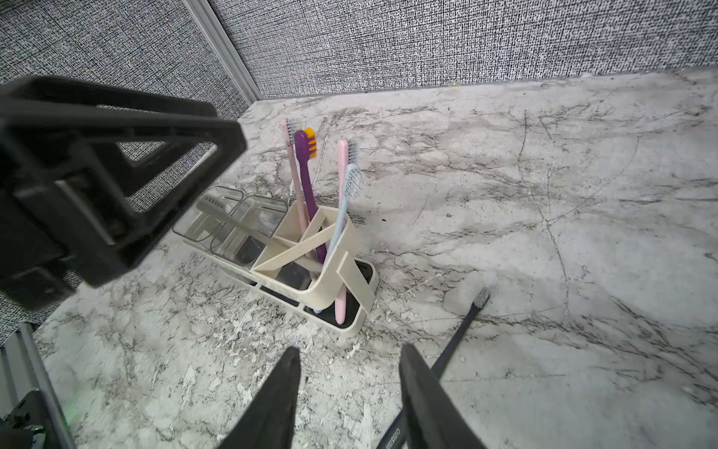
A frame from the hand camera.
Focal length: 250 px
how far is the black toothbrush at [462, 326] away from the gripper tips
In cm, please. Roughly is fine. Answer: 20
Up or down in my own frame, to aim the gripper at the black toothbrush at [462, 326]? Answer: down
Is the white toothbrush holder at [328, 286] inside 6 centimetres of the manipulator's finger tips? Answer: No
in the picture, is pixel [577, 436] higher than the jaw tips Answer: No
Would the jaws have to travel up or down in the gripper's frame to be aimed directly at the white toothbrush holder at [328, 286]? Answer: down
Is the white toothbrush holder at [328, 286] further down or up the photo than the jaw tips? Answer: Up
